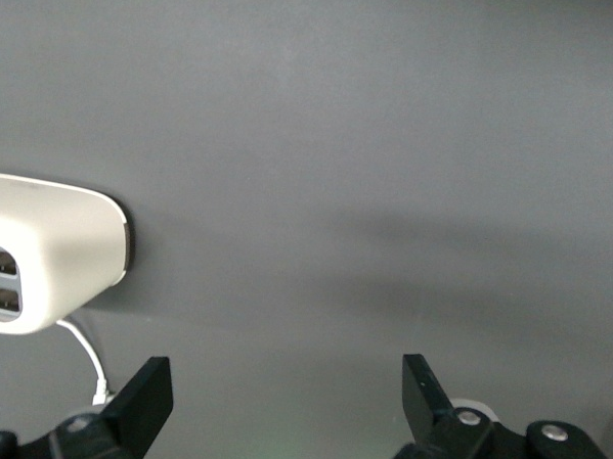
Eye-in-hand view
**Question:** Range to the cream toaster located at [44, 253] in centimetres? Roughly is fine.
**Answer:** Approximately 41 centimeters.

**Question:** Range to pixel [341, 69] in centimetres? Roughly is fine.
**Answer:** Approximately 46 centimeters.

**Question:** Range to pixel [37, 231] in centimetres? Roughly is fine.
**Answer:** Approximately 40 centimeters.

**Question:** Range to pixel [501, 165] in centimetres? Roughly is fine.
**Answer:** Approximately 46 centimeters.

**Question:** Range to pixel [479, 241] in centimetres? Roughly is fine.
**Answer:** Approximately 49 centimeters.

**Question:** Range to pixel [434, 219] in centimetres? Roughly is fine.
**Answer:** Approximately 49 centimeters.

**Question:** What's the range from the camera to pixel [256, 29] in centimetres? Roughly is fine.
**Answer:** Approximately 46 centimeters.

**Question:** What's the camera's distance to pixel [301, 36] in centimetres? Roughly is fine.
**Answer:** Approximately 45 centimeters.

